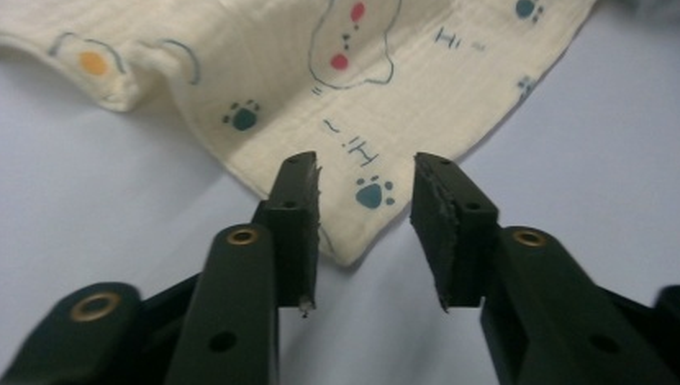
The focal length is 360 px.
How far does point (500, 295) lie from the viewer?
7.1cm

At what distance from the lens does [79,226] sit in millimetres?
122

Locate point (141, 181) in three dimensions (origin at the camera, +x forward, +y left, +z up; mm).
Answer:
(132, 74, 4)

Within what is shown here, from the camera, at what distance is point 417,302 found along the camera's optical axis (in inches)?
4.65

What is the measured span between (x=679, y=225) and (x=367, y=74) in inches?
5.67

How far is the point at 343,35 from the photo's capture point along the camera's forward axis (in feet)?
0.530

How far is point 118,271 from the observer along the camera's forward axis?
0.116 metres

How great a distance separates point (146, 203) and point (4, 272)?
0.045 meters

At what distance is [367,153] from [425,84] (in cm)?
5.0

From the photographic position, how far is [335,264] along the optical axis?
0.401ft

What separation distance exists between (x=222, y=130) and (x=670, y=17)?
27.1 centimetres

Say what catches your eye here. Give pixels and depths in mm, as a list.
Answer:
- cloth (323, 79): 161 mm

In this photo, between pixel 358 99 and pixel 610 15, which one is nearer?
pixel 358 99

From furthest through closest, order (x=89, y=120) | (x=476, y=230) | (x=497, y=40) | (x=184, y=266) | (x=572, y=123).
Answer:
1. (x=497, y=40)
2. (x=572, y=123)
3. (x=89, y=120)
4. (x=184, y=266)
5. (x=476, y=230)

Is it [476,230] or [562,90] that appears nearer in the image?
[476,230]

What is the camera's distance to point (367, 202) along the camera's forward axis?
13.3cm

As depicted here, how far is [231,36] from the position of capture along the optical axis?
0.129 metres

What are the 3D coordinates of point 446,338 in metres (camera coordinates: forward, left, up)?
(0.114, -0.034, -0.047)
